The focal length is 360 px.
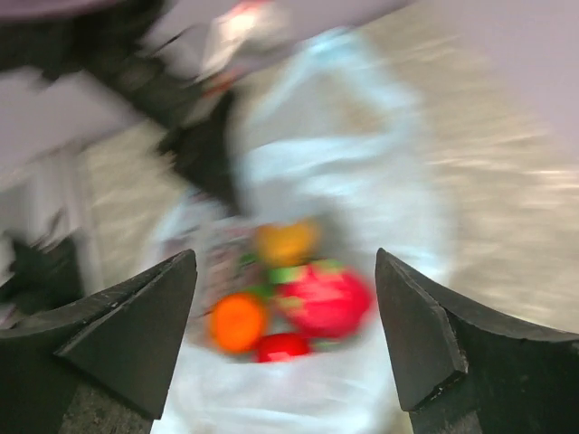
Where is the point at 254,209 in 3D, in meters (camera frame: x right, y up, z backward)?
(-0.046, 0.006, -0.389)

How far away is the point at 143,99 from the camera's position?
28.5 centimetres

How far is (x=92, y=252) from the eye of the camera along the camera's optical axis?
1.859 ft

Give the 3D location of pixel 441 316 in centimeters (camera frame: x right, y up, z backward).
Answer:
(3.4, -2.3, -8.2)

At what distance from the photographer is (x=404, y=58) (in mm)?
630

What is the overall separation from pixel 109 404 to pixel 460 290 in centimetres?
46.7

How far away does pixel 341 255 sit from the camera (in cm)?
50.7

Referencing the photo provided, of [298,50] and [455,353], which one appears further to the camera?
[298,50]

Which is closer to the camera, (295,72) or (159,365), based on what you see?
(159,365)

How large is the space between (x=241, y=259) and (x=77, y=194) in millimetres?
355

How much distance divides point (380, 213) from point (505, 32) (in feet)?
1.071

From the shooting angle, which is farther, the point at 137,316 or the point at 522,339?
the point at 137,316

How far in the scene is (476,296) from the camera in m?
0.460

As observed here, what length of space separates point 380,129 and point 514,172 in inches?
8.18

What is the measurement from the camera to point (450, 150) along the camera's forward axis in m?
0.547

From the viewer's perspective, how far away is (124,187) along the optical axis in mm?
608

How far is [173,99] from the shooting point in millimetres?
287

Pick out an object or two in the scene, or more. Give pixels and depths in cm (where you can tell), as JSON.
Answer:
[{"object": "pink-red fruit", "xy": [326, 298], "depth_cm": 39.7}, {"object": "bag", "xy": [362, 181]}]
